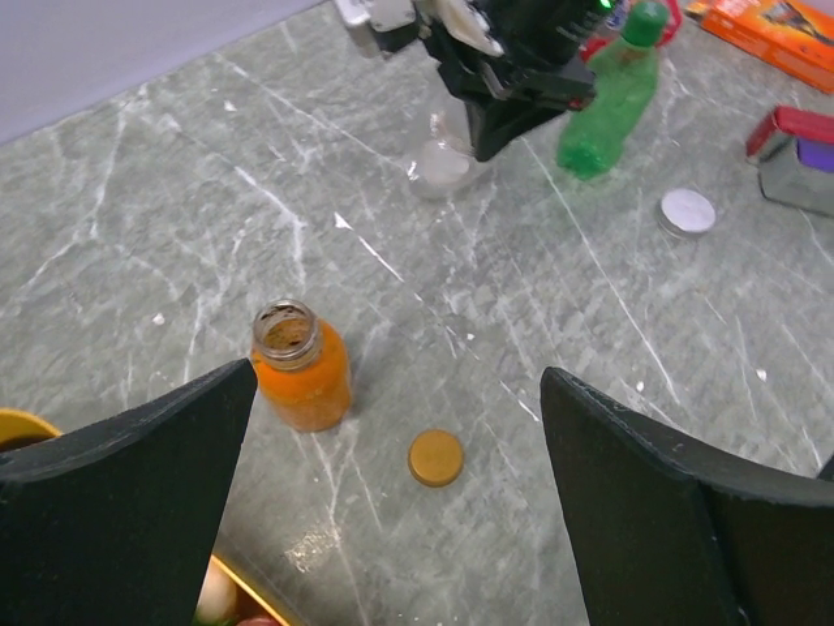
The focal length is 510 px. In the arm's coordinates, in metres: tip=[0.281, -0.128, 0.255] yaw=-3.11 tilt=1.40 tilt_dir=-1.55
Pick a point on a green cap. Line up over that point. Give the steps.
Green cap: at (647, 20)
Spot straight below the gripper: (397, 510)
Error right in the image ≈ 0.177 m
Error up in the image ≈ 0.324 m
Image right, in the arm's axes = (cos(yaw), sin(yaw)) = (cos(-3.11), sin(-3.11)) = (-1.000, -0.032)
Image up, in the arm's axes = (-sin(yaw), cos(yaw)) = (0.032, -1.000)
Move = error right * image right + error up * image up = 0.177 * (-1.000, -0.032) + 0.324 * (0.032, -1.000) = (-0.167, -0.330) m
Goal = tip + move = (0.281, -0.128) + (-0.167, -0.330) = (0.114, -0.458) m
Length of the move = sqrt((-0.167)^2 + (-0.330)^2) = 0.370 m
Lined up to begin with (within 0.02 m)? 0.370 >= 0.02, so no
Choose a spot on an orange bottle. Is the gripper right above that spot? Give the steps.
Orange bottle: at (300, 355)
Spot straight below the gripper: (397, 510)
Error right in the image ≈ -0.059 m
Error up in the image ≈ 0.067 m
Image right, in the arm's axes = (cos(yaw), sin(yaw)) = (cos(-3.11), sin(-3.11)) = (-1.000, -0.032)
Image up, in the arm's axes = (-sin(yaw), cos(yaw)) = (0.032, -1.000)
Move = error right * image right + error up * image up = -0.059 * (-1.000, -0.032) + 0.067 * (0.032, -1.000) = (0.061, -0.065) m
Goal = tip + move = (0.281, -0.128) + (0.061, -0.065) = (0.342, -0.193) m
Length of the move = sqrt(0.061^2 + (-0.065)^2) = 0.089 m
Lined up (within 0.02 m)? 0.089 >= 0.02, so no
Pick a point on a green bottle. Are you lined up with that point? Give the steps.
Green bottle: at (627, 65)
Spot straight below the gripper: (397, 510)
Error right in the image ≈ 0.177 m
Error up in the image ≈ 0.325 m
Image right, in the arm's axes = (cos(yaw), sin(yaw)) = (cos(-3.11), sin(-3.11)) = (-1.000, -0.032)
Image up, in the arm's axes = (-sin(yaw), cos(yaw)) = (0.032, -1.000)
Move = error right * image right + error up * image up = 0.177 * (-1.000, -0.032) + 0.325 * (0.032, -1.000) = (-0.167, -0.331) m
Goal = tip + move = (0.281, -0.128) + (-0.167, -0.331) = (0.114, -0.459) m
Length of the move = sqrt((-0.167)^2 + (-0.331)^2) = 0.371 m
Lined up (within 0.02 m)? 0.371 >= 0.02, so no
